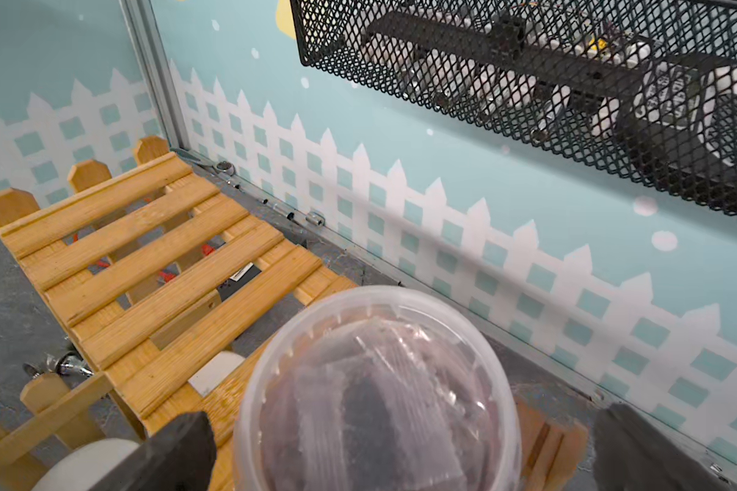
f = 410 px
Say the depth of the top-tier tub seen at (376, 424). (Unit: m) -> About 0.100 m
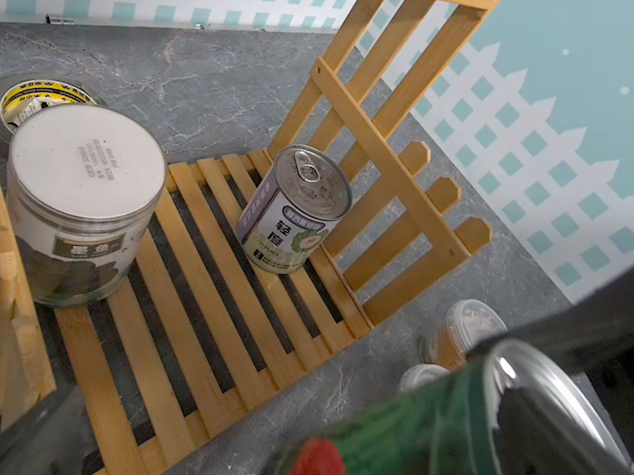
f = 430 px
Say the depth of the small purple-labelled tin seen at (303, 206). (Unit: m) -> About 0.340 m
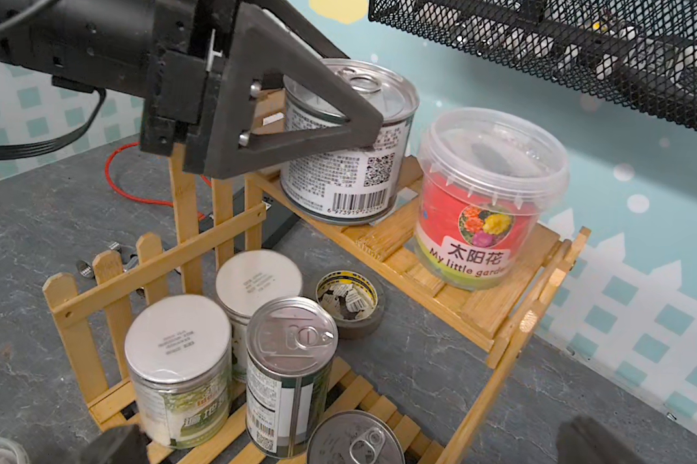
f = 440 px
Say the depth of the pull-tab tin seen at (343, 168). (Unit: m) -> About 0.234 m
